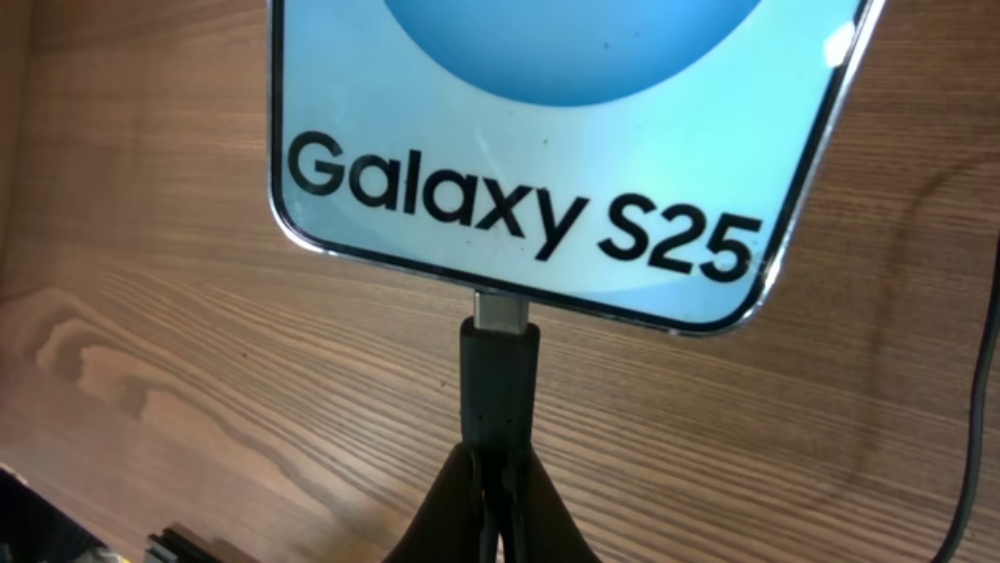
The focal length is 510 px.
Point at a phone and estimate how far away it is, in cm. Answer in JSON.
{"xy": [550, 150], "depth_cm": 6.3}
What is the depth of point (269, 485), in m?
0.415
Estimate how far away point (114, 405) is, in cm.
51.9
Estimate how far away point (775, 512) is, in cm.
25.5
